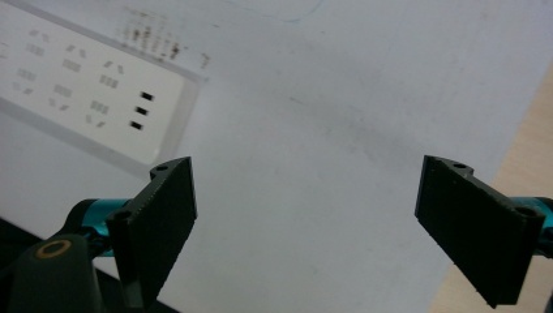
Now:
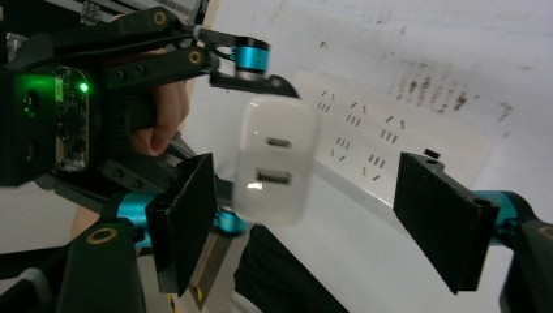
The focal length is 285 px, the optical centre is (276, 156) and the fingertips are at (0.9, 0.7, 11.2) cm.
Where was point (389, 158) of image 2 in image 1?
[112, 103]
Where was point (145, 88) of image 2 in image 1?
out of view
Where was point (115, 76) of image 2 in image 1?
out of view
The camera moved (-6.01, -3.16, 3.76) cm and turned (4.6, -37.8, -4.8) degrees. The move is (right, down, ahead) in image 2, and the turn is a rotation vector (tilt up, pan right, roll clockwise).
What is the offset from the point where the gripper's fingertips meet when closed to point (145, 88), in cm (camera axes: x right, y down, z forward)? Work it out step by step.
Match in image 1: out of view, so can't triangulate
Depth by eye ~ 13.7 cm
Right of the camera = (x - centre x) * depth / focal length = (145 - 276) * 13.7 / 285 = -6.3 cm
Down from the camera = (y - centre y) * depth / focal length = (88 - 156) * 13.7 / 285 = -3.3 cm
From the fingertips = (right, down, depth) - fingertips = (-6.3, -3.3, 13.7) - (0.9, 0.7, 11.2) = (-7.2, -4.0, 2.5) cm
Is that point where the fingertips would close? no
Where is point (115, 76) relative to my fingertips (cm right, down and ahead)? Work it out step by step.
Match in image 1: out of view, so can't triangulate
Depth by eye ~ 13.1 cm
Right of the camera = (x - centre x) * depth / focal length = (115 - 276) * 13.1 / 285 = -7.4 cm
Down from the camera = (y - centre y) * depth / focal length = (76 - 156) * 13.1 / 285 = -3.7 cm
From the fingertips = (right, down, depth) - fingertips = (-7.4, -3.7, 13.1) - (0.9, 0.7, 11.2) = (-8.3, -4.4, 1.9) cm
Is that point where the fingertips would close? no
